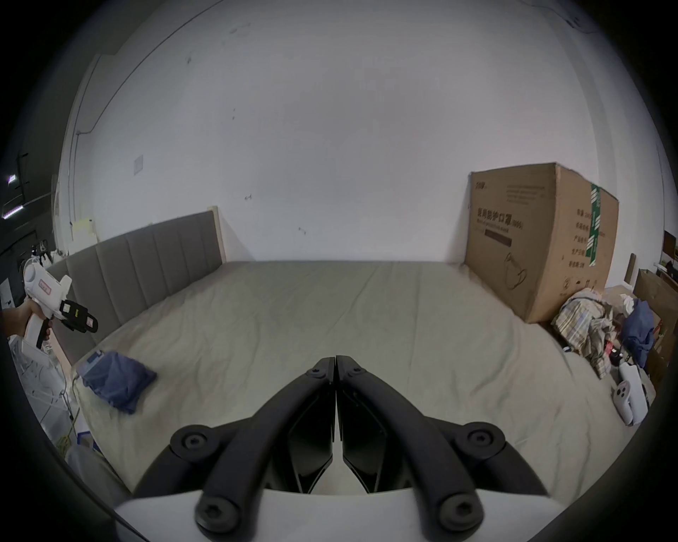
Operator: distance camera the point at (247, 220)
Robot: 1133 millimeters
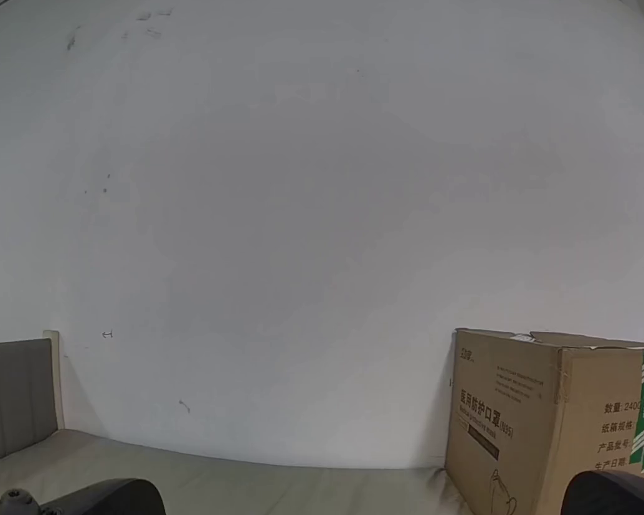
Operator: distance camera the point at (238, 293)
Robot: 1167 millimeters
